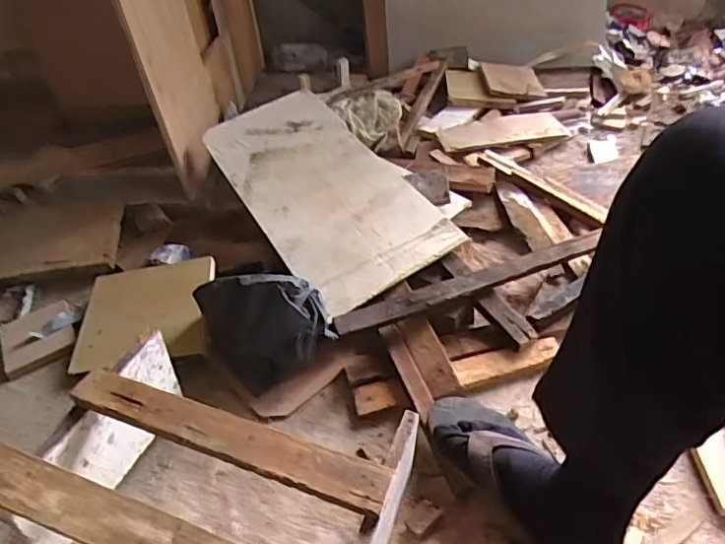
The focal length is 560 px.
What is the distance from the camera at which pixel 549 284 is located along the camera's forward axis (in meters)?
0.951

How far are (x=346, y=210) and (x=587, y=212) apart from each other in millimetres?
451

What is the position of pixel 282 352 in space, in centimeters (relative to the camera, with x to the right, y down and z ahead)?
(-11.7, 11.7, 82.3)

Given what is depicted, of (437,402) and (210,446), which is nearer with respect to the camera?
(210,446)

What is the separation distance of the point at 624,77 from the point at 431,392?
3.670 ft

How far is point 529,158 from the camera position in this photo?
47.85 inches

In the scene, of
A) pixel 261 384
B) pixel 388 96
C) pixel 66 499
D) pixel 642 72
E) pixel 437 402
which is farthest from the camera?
pixel 642 72

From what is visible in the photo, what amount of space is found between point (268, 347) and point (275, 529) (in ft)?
0.808

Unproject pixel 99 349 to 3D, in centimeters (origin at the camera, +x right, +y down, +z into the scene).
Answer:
(-42.5, 12.5, 91.2)

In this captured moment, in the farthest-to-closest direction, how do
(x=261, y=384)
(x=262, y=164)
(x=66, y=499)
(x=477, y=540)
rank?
(x=262, y=164) > (x=261, y=384) > (x=477, y=540) > (x=66, y=499)

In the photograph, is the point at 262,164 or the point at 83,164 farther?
the point at 83,164

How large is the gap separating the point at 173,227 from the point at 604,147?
0.939 m

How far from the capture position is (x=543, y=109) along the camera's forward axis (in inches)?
52.33

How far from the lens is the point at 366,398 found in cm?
80.3

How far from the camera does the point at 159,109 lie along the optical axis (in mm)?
1092

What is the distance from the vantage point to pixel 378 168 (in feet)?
3.436

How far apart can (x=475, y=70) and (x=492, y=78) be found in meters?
0.051

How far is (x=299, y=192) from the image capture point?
1036mm

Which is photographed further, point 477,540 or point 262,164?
point 262,164

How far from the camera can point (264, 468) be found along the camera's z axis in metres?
0.561

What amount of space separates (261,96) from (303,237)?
0.970m

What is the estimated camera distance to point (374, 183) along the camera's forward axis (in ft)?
3.370

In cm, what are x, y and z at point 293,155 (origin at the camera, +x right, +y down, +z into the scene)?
(-13.5, -22.8, 109.7)
